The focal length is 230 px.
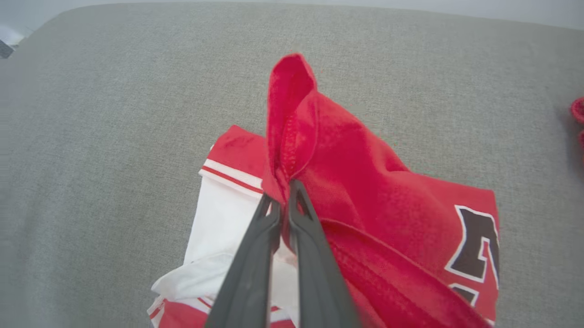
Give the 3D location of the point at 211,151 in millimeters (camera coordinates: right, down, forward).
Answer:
(-74, -27, 204)

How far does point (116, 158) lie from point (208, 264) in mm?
163

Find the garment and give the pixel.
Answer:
(388,191)

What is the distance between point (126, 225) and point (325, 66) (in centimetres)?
26.8

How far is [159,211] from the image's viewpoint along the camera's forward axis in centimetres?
21.1

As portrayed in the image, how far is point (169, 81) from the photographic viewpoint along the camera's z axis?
265mm

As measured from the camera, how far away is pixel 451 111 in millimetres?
217

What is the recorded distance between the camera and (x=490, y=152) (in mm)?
197

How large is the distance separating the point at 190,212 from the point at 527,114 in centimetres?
34.3

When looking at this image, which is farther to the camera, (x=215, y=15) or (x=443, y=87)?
(x=215, y=15)

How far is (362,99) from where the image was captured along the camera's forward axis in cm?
23.1

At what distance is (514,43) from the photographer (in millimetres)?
256

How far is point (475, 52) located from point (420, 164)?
176mm

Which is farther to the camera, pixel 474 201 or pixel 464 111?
pixel 464 111

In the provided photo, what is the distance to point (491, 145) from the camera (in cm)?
20.0

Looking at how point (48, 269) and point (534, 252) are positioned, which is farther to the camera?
point (48, 269)

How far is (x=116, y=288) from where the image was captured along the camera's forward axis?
0.196 meters

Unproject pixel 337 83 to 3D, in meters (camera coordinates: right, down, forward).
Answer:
(0.049, -0.107, 0.243)
